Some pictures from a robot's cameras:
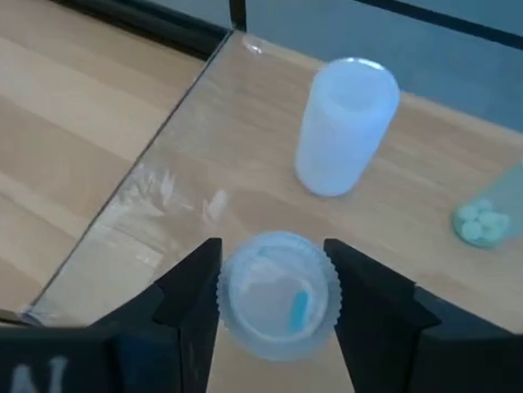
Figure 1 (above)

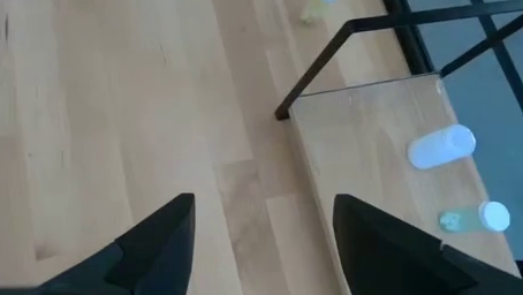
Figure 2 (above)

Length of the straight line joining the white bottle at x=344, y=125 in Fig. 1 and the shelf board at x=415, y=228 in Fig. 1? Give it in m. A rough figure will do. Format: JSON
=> {"result_m": 0.07}
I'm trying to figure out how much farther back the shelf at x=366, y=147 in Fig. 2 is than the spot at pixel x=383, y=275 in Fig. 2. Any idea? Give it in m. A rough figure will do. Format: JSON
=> {"result_m": 0.33}
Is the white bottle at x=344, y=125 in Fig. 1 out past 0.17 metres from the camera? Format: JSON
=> {"result": false}
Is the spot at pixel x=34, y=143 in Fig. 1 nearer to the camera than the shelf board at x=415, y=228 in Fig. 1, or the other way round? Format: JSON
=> {"result": "shelf board at x=415, y=228 in Fig. 1"}
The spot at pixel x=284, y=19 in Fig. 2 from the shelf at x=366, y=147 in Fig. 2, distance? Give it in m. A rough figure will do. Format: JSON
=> {"result_m": 0.20}
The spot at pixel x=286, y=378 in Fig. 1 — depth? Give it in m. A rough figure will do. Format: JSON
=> {"result_m": 0.15}
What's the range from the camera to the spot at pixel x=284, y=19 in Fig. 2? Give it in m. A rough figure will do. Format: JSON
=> {"result_m": 0.49}
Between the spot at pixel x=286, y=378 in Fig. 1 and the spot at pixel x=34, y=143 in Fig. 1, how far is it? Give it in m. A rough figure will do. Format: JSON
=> {"result_m": 0.23}
